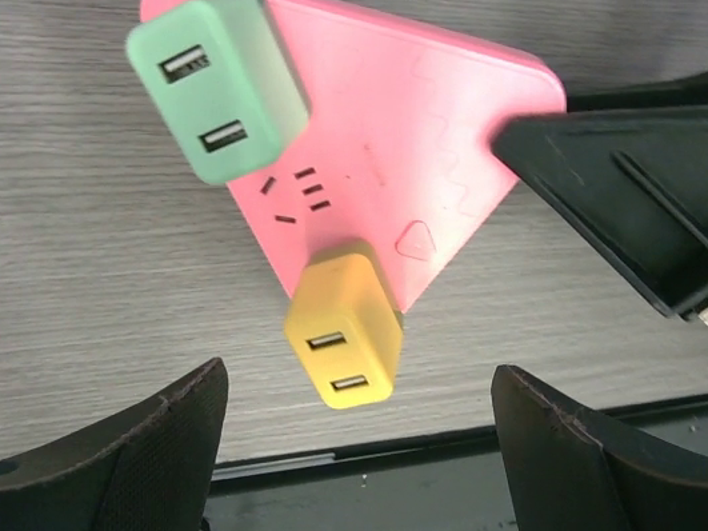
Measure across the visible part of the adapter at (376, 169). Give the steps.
Physical span ≈ 11.6 cm
Opposite edges: (316, 387), (418, 22)
Apparent span = sqrt((418 - 316)^2 + (387 - 22)^2) = 379 px
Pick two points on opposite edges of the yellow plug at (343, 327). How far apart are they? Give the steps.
Physical span ≈ 5.3 cm
Opposite edges: (314, 258), (375, 401)
Apparent span = sqrt((375 - 314)^2 + (401 - 258)^2) = 155 px
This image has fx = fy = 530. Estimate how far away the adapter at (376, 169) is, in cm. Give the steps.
Distance = focal length * physical span / apparent span = 530 * 11.6 / 379 = 16.2 cm
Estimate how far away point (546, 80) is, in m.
0.157
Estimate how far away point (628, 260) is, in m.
0.171
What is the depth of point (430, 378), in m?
0.277
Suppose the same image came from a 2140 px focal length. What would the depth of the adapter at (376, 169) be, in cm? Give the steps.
Distance = focal length * physical span / apparent span = 2140 * 11.6 / 379 = 65.5 cm
